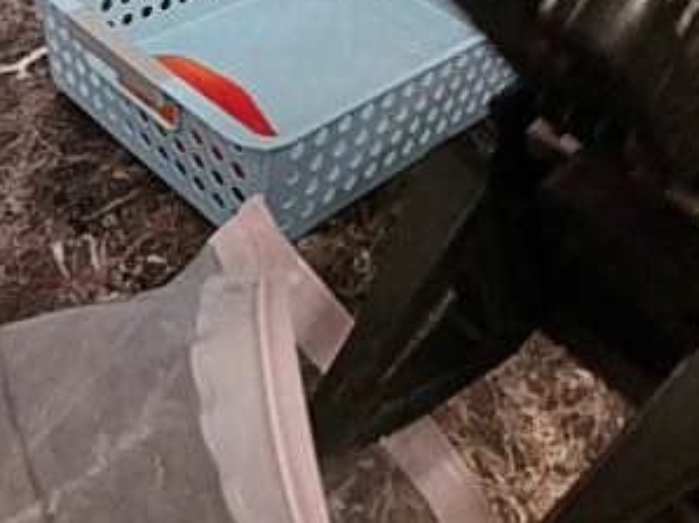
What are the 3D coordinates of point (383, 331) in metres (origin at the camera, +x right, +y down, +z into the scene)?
(0.007, 0.015, 0.167)

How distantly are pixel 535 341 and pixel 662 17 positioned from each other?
290mm

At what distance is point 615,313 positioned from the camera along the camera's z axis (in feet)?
0.591

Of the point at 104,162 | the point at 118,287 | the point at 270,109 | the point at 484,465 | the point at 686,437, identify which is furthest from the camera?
the point at 270,109

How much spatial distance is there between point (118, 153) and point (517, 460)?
264 mm

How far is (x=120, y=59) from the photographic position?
0.350 metres

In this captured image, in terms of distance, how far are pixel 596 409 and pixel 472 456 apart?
0.220ft

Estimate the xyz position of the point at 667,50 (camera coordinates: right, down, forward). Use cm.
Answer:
(4.3, -2.9, 10.1)

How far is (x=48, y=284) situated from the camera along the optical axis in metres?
0.361

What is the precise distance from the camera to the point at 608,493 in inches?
5.18

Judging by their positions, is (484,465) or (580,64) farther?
(484,465)

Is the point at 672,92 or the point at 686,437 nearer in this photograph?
the point at 672,92

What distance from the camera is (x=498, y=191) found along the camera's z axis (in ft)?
0.566

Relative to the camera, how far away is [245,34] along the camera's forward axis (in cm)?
51.6

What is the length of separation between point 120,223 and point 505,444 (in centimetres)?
21.4

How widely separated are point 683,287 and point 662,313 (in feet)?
0.050

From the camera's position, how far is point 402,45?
529 millimetres

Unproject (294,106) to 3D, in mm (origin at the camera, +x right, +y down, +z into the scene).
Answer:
(-33, -91, 469)

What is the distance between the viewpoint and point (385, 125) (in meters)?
0.386

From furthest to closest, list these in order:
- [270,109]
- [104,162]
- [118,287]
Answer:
1. [270,109]
2. [104,162]
3. [118,287]

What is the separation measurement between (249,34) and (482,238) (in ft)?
1.258

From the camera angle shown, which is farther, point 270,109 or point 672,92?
point 270,109

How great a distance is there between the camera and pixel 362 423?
17.3 cm
